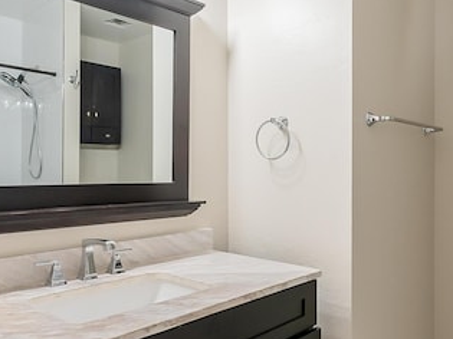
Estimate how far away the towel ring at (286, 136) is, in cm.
178.8
